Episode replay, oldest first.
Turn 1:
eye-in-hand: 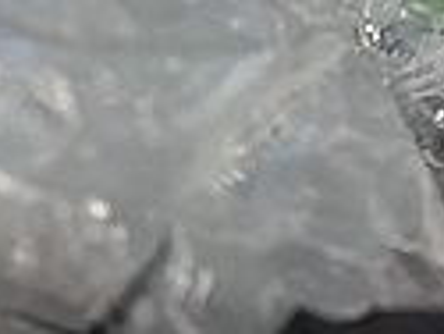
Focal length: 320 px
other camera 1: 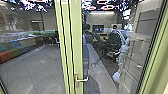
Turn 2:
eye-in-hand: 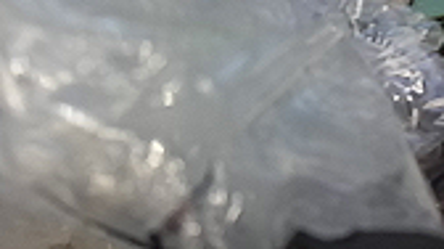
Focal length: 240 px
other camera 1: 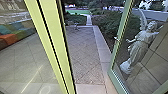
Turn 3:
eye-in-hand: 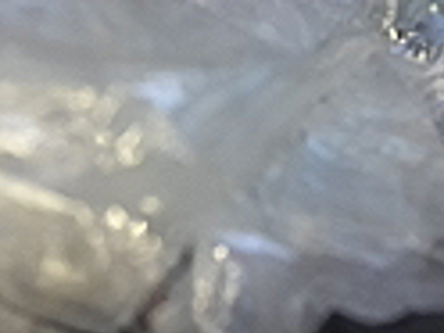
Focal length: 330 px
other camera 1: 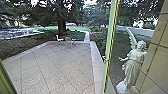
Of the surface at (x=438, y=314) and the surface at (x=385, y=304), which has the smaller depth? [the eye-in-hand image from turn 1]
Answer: The surface at (x=438, y=314).
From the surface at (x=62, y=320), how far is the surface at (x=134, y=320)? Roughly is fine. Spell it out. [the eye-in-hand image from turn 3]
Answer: One inch.
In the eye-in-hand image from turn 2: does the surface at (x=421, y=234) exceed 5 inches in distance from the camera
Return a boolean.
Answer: False
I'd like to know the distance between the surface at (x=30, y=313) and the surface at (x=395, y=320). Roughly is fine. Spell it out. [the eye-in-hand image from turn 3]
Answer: Four inches.
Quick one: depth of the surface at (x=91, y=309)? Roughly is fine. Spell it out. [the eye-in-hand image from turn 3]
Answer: Four inches.
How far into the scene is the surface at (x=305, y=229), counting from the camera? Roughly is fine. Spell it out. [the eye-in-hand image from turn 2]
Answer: Three inches.
